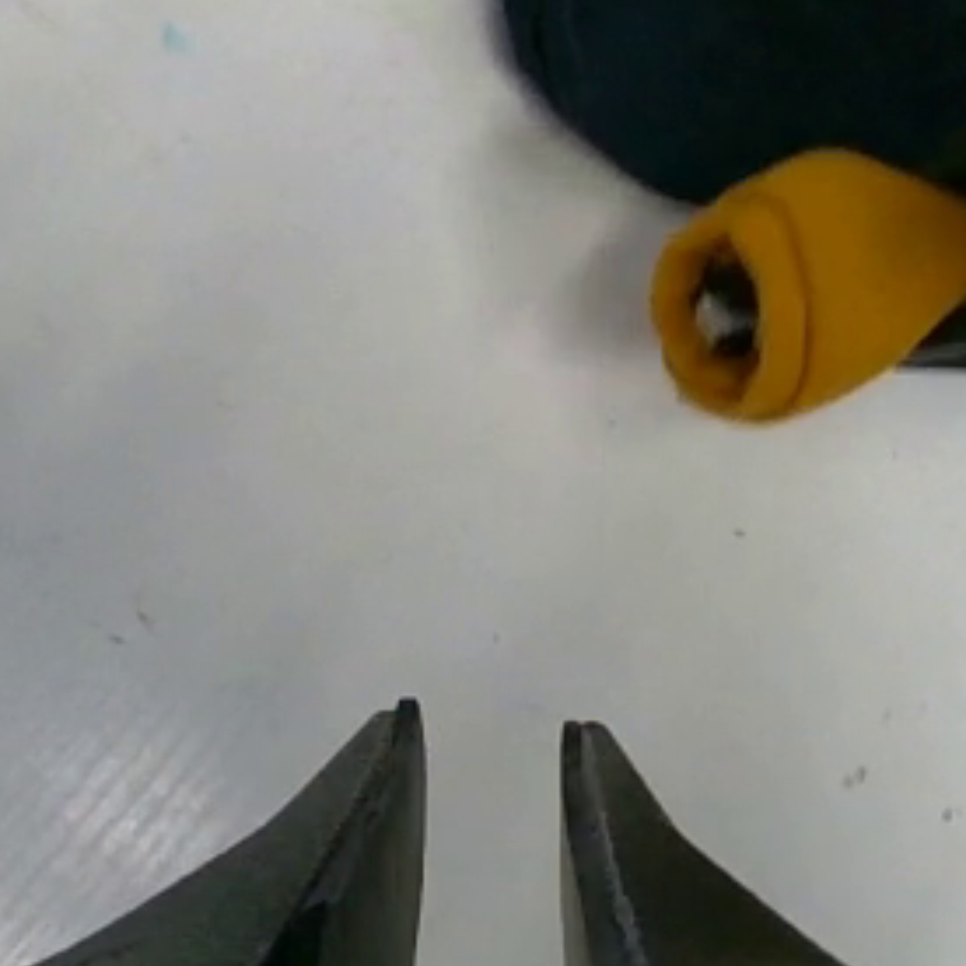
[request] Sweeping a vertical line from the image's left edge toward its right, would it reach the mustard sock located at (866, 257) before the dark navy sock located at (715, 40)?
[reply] No
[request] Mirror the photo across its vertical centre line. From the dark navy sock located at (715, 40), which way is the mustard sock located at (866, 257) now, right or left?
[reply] Left
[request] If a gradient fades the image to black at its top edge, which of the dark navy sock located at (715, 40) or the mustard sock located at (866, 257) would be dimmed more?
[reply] The dark navy sock
